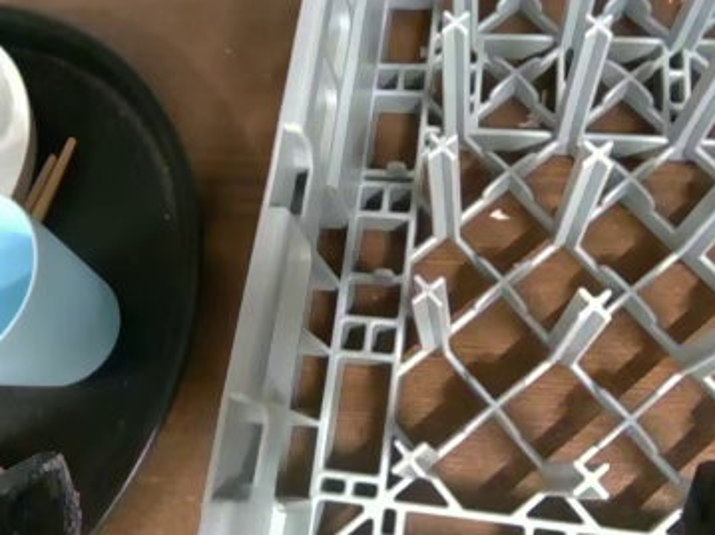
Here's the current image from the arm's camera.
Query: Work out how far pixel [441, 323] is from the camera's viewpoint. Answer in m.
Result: 0.234 m or so.
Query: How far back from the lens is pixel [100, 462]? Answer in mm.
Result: The camera is 303 mm from pixel [100, 462].
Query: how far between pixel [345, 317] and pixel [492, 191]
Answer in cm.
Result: About 8.8 cm.
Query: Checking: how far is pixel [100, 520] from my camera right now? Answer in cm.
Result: Depth: 28.0 cm.
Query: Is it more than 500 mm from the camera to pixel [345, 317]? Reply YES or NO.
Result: NO
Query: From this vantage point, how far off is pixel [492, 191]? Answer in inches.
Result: Depth: 11.6 in.
